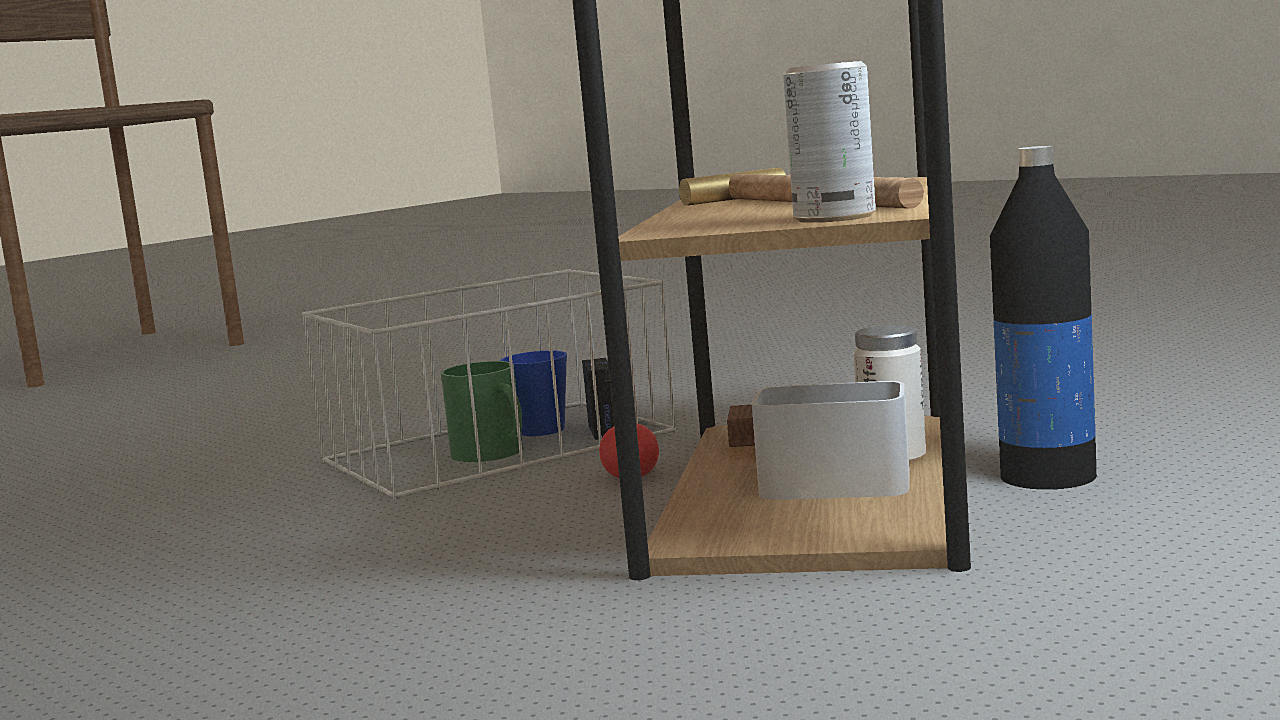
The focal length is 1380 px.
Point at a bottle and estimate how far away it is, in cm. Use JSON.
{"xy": [1043, 332], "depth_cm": 124.6}
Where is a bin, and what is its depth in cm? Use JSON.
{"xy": [831, 440], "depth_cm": 124.7}
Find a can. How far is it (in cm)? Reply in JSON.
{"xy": [829, 142], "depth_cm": 107.4}
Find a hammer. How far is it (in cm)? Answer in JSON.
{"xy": [780, 188], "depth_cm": 129.5}
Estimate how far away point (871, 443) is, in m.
1.240
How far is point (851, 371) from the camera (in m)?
1.869
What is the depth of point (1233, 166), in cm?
418.1
